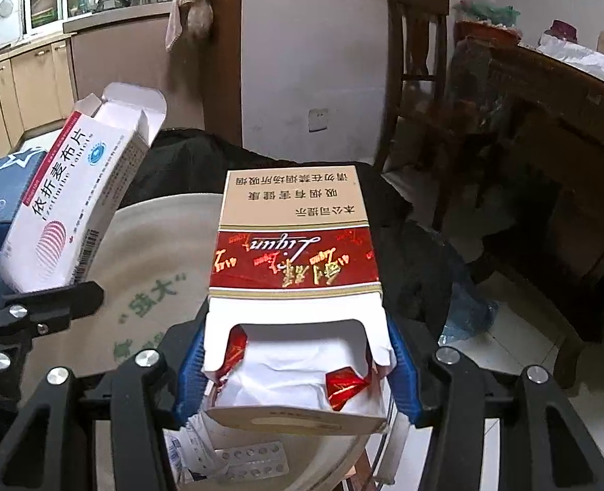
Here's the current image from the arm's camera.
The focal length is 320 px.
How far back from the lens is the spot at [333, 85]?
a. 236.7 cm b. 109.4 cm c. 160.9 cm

b.

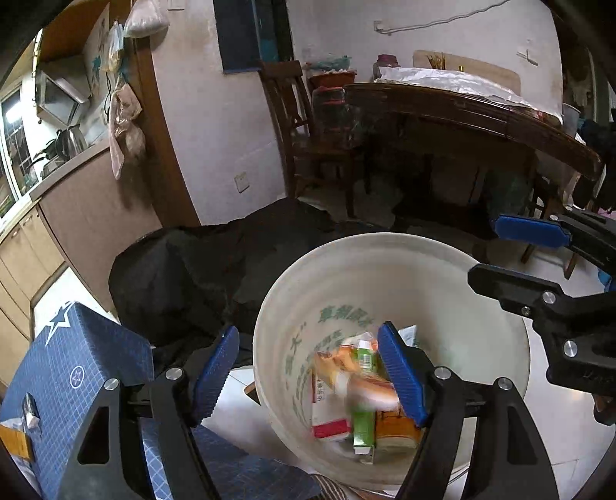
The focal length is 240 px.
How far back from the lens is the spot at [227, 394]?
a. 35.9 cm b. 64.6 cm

b.

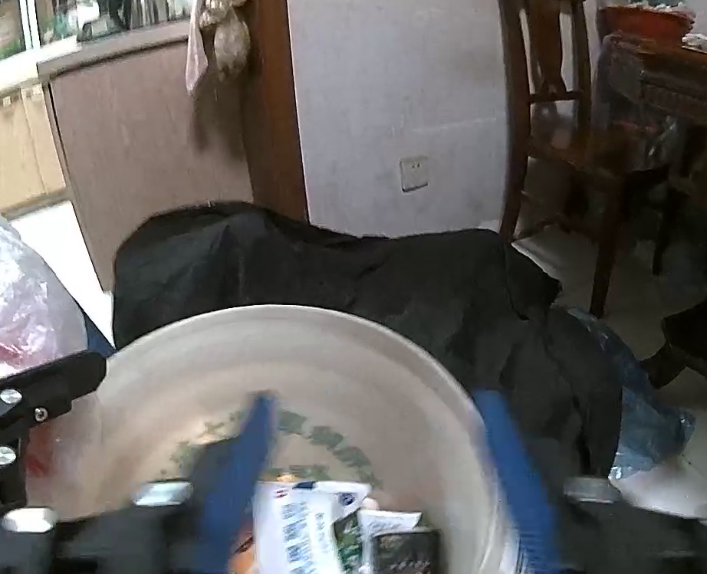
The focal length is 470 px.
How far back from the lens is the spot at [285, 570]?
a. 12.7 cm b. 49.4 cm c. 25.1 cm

c.

